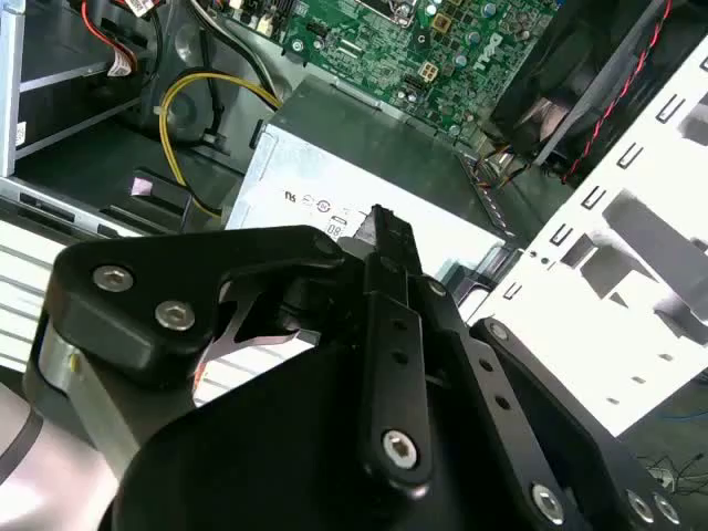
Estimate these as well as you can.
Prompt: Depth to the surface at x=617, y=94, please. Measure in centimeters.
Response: Approx. 18.2 centimeters.

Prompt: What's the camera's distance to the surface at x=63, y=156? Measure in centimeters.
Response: Approx. 26.7 centimeters.

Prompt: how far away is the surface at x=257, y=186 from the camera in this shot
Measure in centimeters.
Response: Approx. 21.7 centimeters.

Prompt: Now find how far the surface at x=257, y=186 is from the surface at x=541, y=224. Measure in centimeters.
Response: Approx. 15.4 centimeters.

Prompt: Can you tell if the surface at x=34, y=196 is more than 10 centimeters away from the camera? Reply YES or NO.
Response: YES.

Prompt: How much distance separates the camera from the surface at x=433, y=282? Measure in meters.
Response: Approx. 0.130 meters.

